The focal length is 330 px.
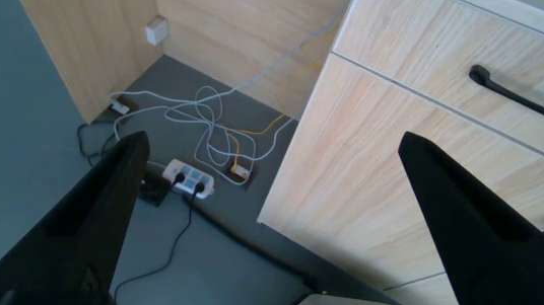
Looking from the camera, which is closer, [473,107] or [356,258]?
[473,107]

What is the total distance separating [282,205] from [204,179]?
0.309 m

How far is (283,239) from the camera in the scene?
102.7cm

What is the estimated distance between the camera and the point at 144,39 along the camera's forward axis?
111.7 cm

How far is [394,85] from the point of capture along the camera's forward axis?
44.9cm

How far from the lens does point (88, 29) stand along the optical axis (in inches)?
35.26

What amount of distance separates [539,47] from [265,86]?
0.871 metres

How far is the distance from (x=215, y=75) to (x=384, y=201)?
2.653ft

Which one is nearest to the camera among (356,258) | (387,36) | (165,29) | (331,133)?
(387,36)

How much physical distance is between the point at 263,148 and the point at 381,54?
29.74 inches

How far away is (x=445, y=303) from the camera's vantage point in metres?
0.868

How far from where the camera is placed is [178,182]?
3.341 ft

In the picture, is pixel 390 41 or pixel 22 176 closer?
pixel 390 41

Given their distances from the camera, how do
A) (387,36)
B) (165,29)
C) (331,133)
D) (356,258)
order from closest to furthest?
(387,36) < (331,133) < (356,258) < (165,29)

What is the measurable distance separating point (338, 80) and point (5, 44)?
1123mm

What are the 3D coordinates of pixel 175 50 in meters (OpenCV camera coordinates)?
(-0.357, -0.378, 1.219)

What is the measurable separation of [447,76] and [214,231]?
77.4cm

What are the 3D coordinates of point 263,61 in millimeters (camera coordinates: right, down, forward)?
(-29, -293, 1079)

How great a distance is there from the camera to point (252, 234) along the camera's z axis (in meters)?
1.016

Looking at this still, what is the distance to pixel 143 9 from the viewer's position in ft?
3.431

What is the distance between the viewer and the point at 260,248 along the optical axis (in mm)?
1001

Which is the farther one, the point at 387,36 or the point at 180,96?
the point at 180,96

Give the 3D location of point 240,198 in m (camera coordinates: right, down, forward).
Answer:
(-0.102, 0.143, 1.063)
